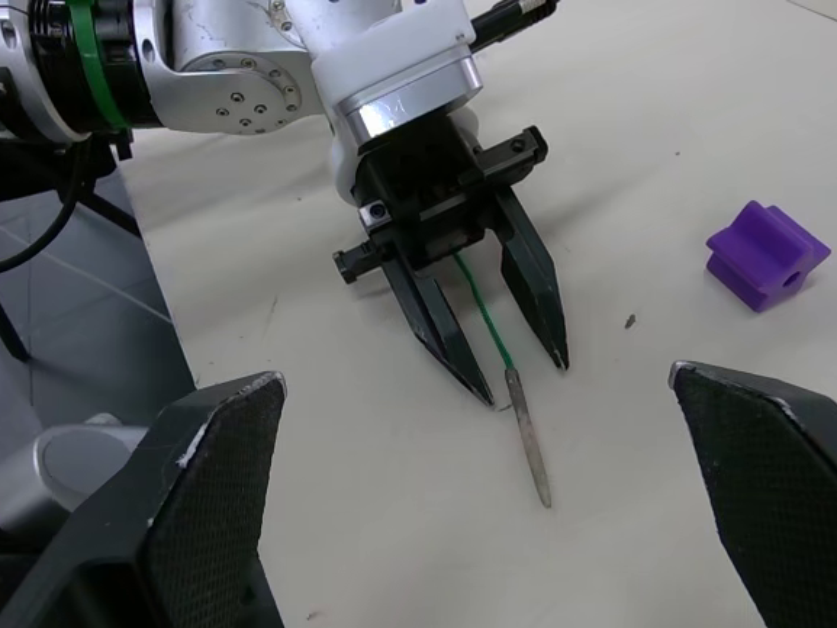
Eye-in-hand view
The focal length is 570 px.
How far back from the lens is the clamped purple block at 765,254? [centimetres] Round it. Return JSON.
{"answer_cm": 21}
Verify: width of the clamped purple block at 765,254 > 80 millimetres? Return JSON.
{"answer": false}
